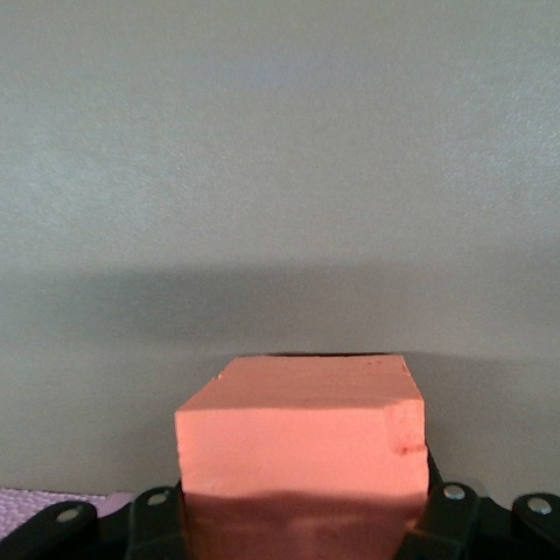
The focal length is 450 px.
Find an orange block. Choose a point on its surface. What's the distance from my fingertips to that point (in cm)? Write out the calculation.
Where the fingertips would meet: at (318, 446), depth ≈ 16.4 cm
Orange block: at (305, 454), depth ≈ 10.9 cm
Ahead = object depth - fingertip depth = 10.9 - 16.4 = -5.5 cm
Right of the fingertips ≈ 0.1 cm
Down from the fingertips ≈ -1.8 cm
Total distance = √(ahead² + right² + down²) = √((-5.5)² + 0.1² + (-1.8)²) = 5.8 cm
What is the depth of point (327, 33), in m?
0.164
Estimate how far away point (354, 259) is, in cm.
17.3
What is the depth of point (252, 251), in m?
0.176
